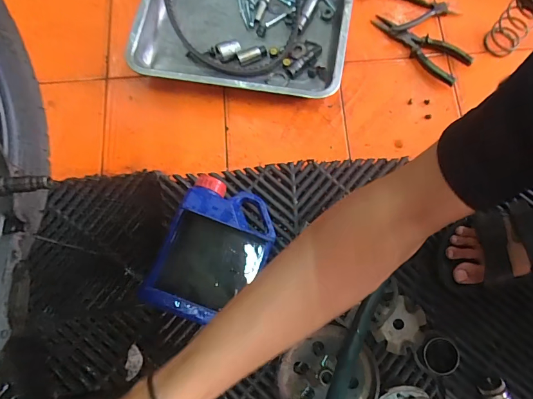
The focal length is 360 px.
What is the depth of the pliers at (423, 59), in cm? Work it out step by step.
Edges: (371, 21), (472, 62)
True span across the line of sight ≈ 19.3 cm
Span in the image = √((472 - 371)² + (62 - 21)²) = 109 px
Distance = focal length × true span / span in the image = 360 × 19.3 / 109 = 63.7 cm
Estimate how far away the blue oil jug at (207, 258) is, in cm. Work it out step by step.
Edges: (244, 192), (186, 319)
True span across the line of sight ≈ 19.7 cm
Span in the image = √((244 - 186)² + (319 - 192)²) = 140 px
Distance = focal length × true span / span in the image = 360 × 19.7 / 140 = 50.7 cm
